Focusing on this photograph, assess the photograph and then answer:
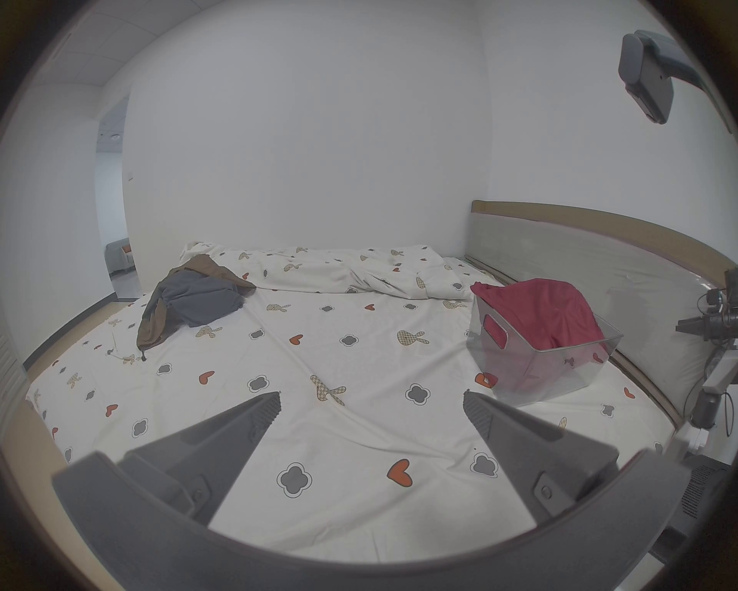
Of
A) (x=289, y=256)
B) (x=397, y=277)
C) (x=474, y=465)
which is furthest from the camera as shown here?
(x=289, y=256)

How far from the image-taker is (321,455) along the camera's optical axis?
23.7 centimetres

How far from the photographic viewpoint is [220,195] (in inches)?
42.25

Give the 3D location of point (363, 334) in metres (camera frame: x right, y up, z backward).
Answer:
(-0.017, -0.098, -0.528)

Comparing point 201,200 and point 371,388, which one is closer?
point 371,388

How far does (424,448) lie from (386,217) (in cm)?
120.9

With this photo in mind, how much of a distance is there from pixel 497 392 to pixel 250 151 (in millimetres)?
1631

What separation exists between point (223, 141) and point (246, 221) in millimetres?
590

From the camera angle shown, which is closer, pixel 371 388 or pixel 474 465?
pixel 474 465

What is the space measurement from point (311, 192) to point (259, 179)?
0.366 meters

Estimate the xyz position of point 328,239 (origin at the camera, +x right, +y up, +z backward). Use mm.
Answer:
(-259, 368, -1238)

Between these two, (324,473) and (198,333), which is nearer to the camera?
(324,473)

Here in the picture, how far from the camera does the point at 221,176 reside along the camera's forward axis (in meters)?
1.021

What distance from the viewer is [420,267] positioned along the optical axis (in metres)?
0.933

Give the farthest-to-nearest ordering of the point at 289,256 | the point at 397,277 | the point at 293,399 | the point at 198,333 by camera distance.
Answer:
the point at 289,256, the point at 397,277, the point at 198,333, the point at 293,399

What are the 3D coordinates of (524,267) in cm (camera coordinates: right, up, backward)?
(70.5, 13.7, -76.3)

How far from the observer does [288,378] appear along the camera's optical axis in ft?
1.224

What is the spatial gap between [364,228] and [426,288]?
0.700 meters

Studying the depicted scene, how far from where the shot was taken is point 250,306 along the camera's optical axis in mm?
661

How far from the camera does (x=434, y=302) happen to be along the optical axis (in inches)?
27.36

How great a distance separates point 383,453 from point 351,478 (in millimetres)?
58

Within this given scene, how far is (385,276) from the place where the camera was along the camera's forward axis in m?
0.766

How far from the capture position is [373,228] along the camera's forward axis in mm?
1229
